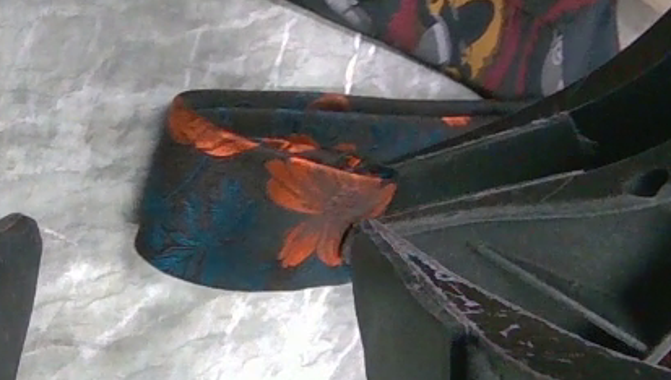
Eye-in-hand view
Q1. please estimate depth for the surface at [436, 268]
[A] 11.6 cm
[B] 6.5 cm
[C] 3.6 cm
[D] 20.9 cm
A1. A

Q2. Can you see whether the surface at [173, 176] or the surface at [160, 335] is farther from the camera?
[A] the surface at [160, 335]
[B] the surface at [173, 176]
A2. A

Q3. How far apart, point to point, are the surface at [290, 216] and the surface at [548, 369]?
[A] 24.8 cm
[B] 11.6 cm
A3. B

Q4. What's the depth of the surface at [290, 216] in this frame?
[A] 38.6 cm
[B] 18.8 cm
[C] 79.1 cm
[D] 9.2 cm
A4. B

